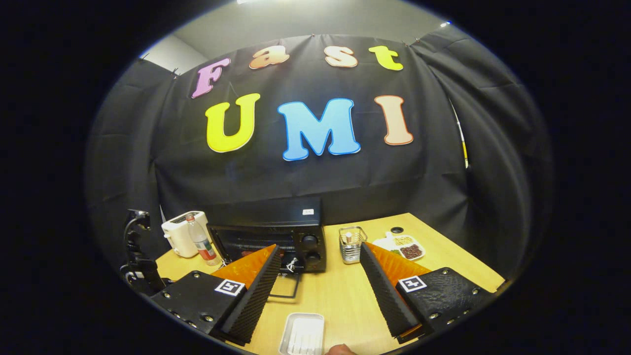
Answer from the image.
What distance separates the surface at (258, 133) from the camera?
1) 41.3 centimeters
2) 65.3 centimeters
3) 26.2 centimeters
2
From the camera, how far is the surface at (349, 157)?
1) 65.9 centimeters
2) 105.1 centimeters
1
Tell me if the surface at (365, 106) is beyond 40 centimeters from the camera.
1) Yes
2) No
1
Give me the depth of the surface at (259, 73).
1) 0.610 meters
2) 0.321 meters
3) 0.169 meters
1
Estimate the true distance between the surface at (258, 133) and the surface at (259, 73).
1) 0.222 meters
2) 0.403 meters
2
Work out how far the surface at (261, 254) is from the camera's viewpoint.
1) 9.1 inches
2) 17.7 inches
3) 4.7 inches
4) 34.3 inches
3
